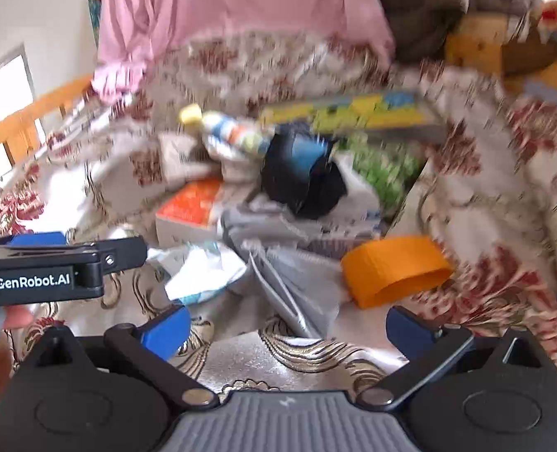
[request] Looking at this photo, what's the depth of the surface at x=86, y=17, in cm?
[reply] 97.1 centimeters
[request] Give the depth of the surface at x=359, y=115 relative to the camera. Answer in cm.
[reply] 58.5 centimeters
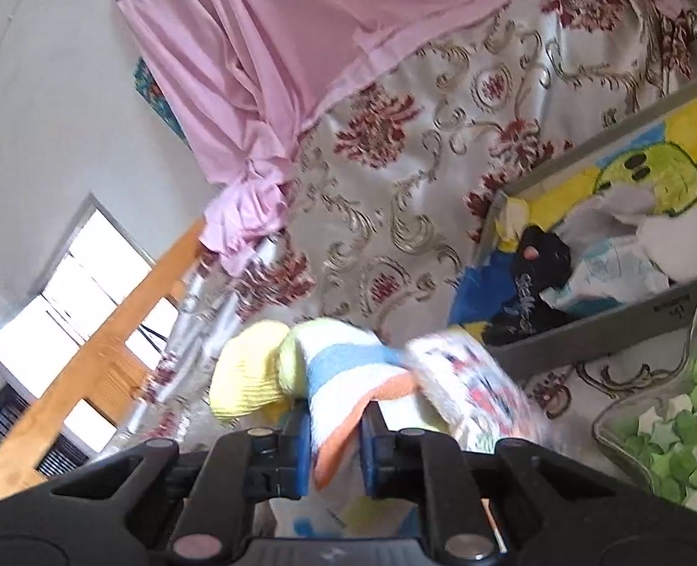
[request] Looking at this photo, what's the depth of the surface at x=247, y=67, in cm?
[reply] 102.3 centimeters
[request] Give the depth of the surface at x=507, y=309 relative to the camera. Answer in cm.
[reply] 36.8 centimeters
